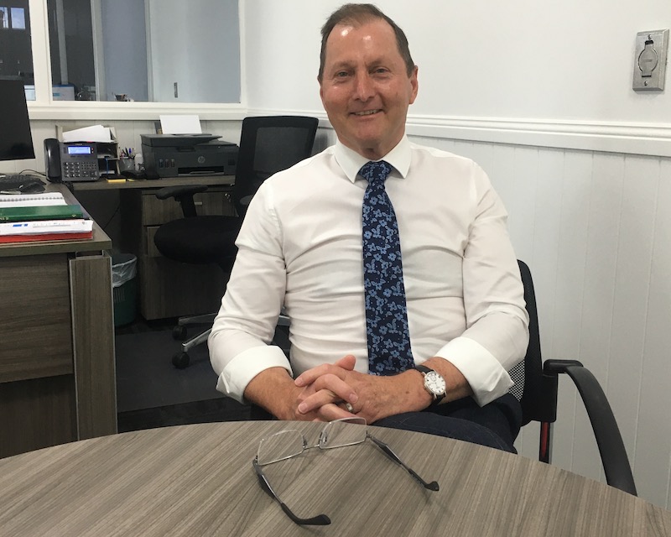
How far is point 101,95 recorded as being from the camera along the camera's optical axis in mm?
4629

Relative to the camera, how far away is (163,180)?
3510 millimetres

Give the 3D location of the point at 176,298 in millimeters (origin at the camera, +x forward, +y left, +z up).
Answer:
(3662, 833, -156)

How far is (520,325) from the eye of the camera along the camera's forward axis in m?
1.38

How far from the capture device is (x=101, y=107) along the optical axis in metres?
3.80

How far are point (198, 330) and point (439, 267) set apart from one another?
227 cm

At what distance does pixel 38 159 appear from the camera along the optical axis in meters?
3.67

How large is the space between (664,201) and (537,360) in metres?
0.45

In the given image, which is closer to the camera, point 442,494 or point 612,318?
point 442,494

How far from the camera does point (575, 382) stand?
47.6 inches

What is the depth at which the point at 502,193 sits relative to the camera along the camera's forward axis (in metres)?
2.04

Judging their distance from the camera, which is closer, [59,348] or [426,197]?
[426,197]

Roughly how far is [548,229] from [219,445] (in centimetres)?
126

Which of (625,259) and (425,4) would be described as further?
(425,4)

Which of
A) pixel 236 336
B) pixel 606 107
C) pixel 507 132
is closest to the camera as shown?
pixel 236 336

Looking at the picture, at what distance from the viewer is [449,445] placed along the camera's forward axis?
873mm

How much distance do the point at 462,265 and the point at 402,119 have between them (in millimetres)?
343

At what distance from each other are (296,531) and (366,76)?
1.03 m

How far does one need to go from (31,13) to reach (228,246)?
174 centimetres

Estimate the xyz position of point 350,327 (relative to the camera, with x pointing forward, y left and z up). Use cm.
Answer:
(144, -3, -12)

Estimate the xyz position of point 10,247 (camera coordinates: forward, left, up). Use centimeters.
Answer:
(182, 85, 5)

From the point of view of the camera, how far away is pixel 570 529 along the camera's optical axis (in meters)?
0.70

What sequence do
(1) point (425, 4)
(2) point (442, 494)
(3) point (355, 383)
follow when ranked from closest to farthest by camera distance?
(2) point (442, 494) → (3) point (355, 383) → (1) point (425, 4)
